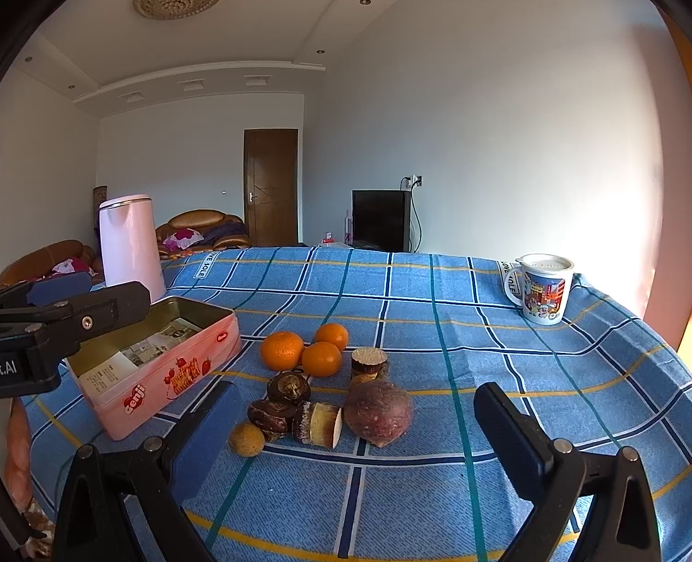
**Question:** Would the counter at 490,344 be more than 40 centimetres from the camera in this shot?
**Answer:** no

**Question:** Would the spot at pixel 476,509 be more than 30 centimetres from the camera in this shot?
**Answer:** no

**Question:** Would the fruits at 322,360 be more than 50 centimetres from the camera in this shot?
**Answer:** no

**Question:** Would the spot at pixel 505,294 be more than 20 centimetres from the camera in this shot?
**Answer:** yes

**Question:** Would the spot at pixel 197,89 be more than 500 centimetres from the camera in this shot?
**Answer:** no

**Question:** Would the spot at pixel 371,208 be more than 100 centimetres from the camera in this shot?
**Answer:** yes

